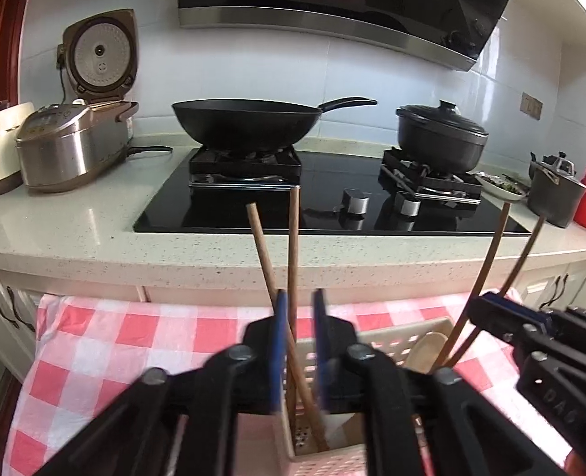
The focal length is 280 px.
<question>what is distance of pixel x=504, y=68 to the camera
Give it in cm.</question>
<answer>74cm.</answer>
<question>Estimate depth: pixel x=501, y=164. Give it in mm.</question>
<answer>983mm.</answer>
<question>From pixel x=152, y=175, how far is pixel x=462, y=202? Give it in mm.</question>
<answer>725mm.</answer>
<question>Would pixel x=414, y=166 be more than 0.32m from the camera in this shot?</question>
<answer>Yes.</answer>
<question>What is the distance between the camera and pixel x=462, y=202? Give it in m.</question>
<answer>0.59m.</answer>
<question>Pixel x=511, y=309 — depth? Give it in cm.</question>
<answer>12cm.</answer>
